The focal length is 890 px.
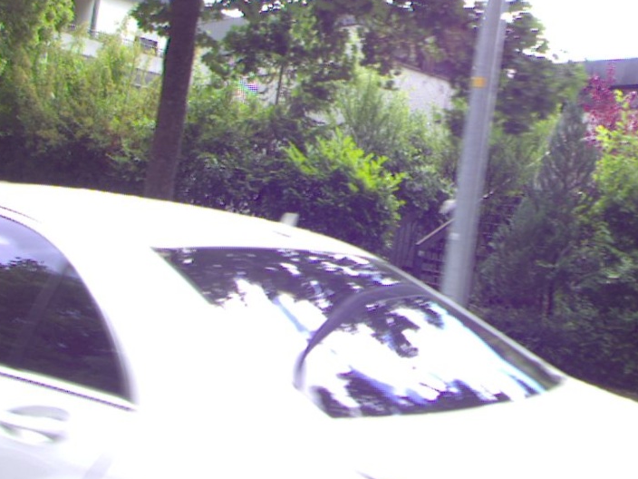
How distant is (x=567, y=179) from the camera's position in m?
11.4

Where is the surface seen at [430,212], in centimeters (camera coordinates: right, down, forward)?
(198, -46, 1560)

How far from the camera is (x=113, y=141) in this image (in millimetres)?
15099

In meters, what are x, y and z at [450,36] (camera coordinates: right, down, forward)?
(1.10, -1.62, 7.34)

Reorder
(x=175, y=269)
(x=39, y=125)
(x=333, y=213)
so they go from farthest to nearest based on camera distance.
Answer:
(x=39, y=125), (x=333, y=213), (x=175, y=269)

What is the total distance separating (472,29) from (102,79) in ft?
30.7

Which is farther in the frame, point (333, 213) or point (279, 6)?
point (333, 213)

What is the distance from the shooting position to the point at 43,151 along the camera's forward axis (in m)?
15.6

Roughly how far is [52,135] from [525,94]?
35.2ft

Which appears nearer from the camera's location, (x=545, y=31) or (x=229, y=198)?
(x=545, y=31)

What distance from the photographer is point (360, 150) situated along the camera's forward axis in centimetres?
1448

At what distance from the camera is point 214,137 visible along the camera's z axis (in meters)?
14.0

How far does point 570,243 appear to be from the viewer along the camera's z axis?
36.3ft

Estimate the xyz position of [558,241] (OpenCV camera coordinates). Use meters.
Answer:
(2.97, 0.03, 10.83)

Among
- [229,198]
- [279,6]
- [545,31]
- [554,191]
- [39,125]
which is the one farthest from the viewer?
[39,125]

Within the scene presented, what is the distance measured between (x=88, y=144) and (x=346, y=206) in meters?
5.48

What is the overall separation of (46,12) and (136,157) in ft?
8.33

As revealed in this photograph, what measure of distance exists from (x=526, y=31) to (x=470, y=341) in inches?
154

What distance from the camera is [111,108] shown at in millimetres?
15312

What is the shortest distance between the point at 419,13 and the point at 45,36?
10947 millimetres

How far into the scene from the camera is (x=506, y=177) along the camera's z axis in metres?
13.3

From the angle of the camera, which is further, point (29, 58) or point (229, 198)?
point (29, 58)

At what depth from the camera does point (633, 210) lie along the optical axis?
10.8 metres
